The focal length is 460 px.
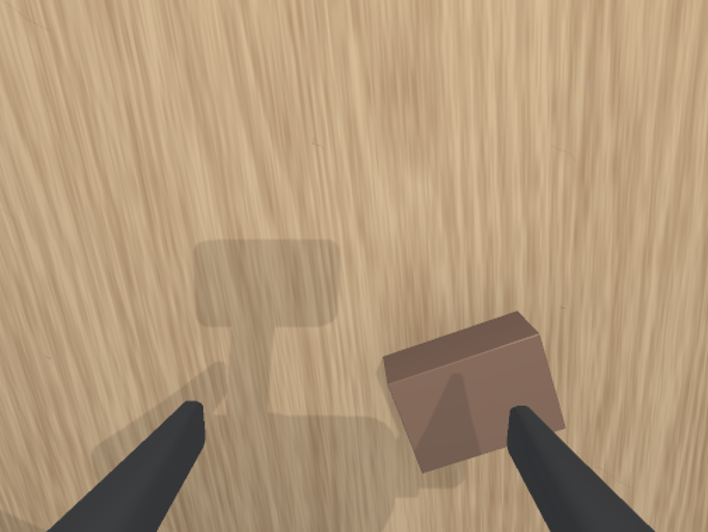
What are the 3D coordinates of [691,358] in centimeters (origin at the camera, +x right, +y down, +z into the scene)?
(14.5, 4.0, 19.6)

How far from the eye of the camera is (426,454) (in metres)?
0.179

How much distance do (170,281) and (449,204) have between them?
0.115 m

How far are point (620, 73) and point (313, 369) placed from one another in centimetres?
16.3

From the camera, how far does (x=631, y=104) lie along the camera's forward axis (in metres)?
0.167

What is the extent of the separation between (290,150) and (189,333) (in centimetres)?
8.6

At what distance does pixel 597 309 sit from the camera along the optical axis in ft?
0.620

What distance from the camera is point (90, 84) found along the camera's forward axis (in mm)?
163

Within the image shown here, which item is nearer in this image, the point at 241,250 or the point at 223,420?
the point at 241,250

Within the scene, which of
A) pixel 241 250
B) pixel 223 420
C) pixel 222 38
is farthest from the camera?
pixel 223 420

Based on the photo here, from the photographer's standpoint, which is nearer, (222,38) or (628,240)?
(222,38)

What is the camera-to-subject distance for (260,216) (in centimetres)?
17.6

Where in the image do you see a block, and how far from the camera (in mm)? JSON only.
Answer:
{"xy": [470, 389], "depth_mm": 172}

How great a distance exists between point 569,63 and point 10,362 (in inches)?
9.88

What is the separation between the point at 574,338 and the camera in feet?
0.631

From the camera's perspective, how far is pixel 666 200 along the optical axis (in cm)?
17.7

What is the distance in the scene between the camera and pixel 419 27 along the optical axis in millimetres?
159

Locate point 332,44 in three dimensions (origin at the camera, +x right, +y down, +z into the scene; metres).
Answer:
(-0.008, -0.078, 0.160)
